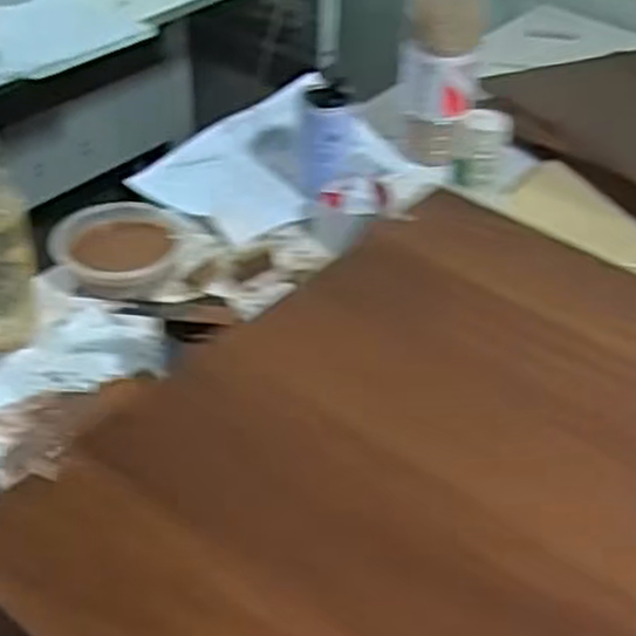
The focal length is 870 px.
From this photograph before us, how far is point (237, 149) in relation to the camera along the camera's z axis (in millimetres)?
1097

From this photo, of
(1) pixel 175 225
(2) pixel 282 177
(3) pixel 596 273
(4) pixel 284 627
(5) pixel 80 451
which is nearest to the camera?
(4) pixel 284 627

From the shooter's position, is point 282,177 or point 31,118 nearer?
point 282,177

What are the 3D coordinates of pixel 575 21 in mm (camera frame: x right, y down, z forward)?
(428, -491, 1434)

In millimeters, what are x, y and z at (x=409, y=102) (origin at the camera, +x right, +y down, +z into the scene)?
(113, -266, 1075)

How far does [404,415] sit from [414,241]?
0.13 metres

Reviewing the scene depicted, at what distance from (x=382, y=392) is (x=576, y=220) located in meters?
0.64

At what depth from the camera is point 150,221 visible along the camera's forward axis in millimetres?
924

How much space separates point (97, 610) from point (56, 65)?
1075mm

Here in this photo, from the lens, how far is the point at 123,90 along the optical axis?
1954 mm

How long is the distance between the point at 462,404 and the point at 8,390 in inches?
19.22

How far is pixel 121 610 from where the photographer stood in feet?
1.02

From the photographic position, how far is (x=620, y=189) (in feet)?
3.20

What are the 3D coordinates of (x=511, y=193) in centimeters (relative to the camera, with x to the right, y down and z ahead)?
(22.9, -14.7, 102.4)

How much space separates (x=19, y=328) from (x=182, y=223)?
0.22m

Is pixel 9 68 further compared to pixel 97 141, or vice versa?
pixel 97 141

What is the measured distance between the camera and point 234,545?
0.34m

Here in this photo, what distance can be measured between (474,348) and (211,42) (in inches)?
68.04

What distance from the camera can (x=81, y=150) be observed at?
1930mm

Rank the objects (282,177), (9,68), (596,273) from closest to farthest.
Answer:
(596,273) → (282,177) → (9,68)

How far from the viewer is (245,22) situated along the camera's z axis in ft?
6.51

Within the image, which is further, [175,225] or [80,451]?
[175,225]

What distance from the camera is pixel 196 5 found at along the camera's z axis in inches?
57.95
